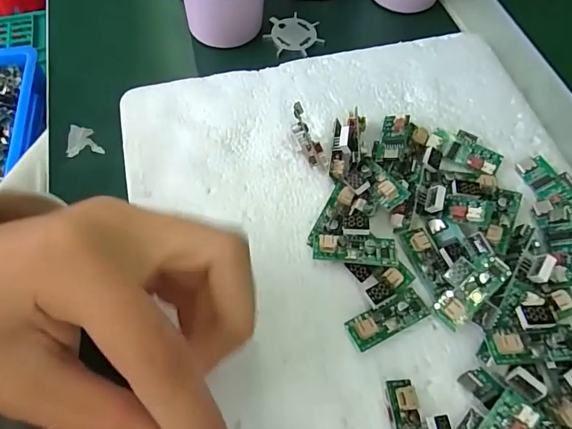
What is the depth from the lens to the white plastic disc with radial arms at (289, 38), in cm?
30.9
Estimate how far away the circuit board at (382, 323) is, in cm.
19.6
